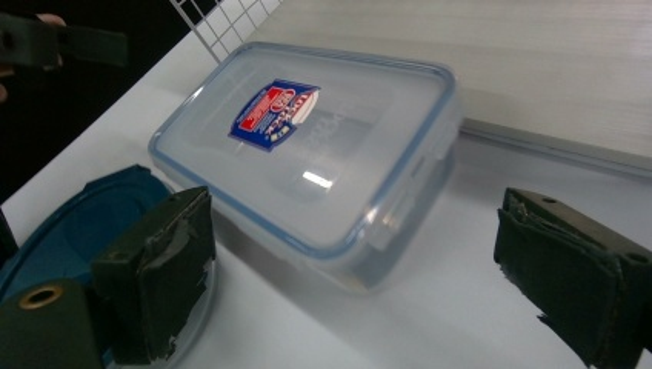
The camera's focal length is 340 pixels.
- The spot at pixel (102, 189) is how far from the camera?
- Somewhere near 23.3 centimetres.
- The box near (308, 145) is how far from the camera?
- Somewhere near 17.6 centimetres.
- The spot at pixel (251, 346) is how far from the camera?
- Somewhere near 20.2 centimetres.
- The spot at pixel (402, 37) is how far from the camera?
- Somewhere near 28.7 centimetres.
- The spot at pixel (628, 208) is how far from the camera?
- Somewhere near 16.7 centimetres.
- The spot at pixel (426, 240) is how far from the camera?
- Somewhere near 19.7 centimetres.
